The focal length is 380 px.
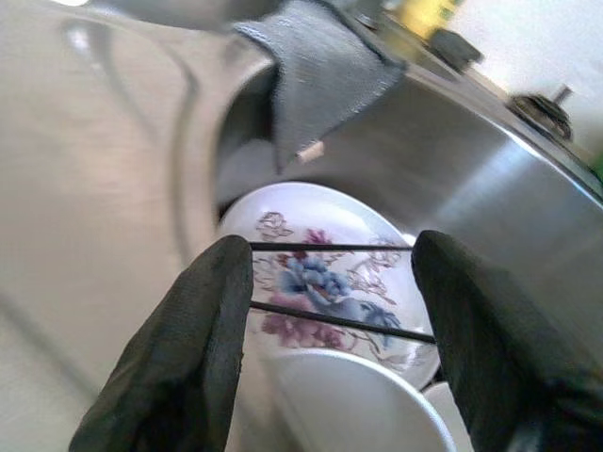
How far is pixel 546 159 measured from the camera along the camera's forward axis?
0.343 metres

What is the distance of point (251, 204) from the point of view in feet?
1.179

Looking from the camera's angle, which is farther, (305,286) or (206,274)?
(305,286)

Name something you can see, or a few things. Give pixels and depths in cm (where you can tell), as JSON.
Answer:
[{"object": "flowered white plate", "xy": [320, 283], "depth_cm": 34.8}, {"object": "plain white dish", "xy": [358, 404]}]

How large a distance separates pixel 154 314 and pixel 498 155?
1.189ft

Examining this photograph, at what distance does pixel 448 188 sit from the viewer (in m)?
0.372

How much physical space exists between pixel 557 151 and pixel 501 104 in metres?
0.068

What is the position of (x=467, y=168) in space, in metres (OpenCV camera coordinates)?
(0.158, -0.051, 0.363)

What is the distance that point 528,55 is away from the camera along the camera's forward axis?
40.4 cm

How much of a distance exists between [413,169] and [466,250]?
299 mm

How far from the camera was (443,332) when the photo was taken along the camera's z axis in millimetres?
86

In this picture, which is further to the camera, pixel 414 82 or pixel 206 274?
pixel 414 82

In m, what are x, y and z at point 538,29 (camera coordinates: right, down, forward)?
(0.244, -0.197, 0.391)

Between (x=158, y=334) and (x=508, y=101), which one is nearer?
(x=158, y=334)

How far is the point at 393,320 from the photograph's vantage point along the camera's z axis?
0.347 m

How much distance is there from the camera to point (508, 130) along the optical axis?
0.345 metres

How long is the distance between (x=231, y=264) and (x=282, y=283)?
253 millimetres

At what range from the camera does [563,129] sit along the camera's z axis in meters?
0.377
